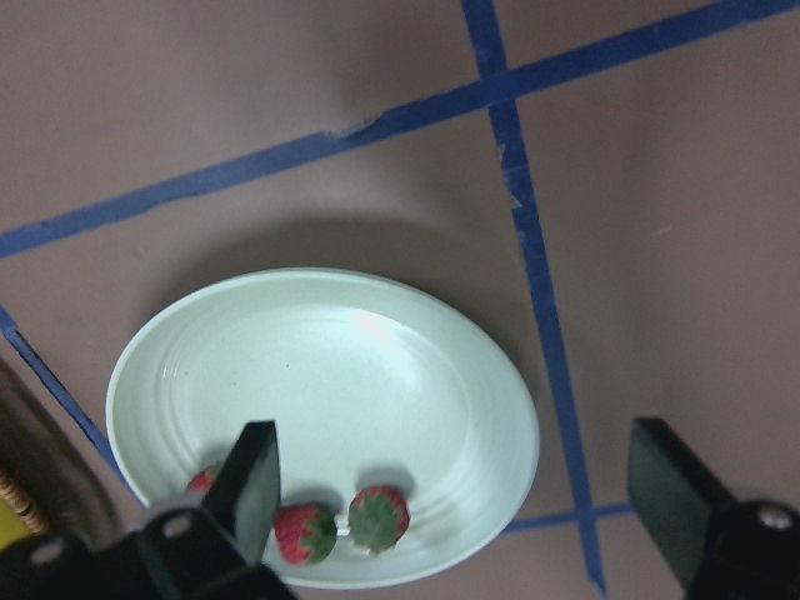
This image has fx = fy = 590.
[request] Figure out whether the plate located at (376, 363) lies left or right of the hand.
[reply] left
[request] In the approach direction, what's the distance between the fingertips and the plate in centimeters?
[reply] The plate: 10 centimeters.
